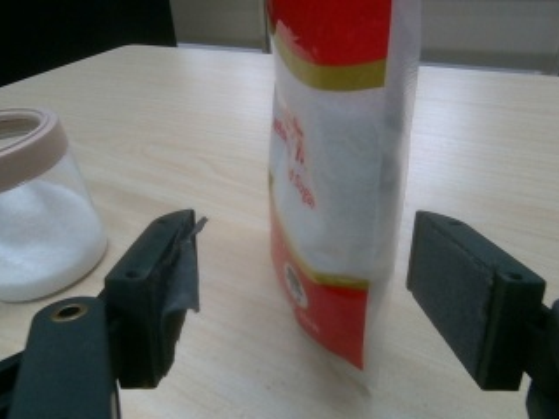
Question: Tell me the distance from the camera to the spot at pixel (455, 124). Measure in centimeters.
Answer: 38.1 cm

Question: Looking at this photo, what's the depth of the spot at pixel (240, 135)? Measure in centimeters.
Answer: 38.6 cm

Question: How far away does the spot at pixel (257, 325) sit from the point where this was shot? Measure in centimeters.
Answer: 20.6 cm

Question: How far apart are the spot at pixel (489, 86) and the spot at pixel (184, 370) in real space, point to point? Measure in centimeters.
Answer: 46.5 cm

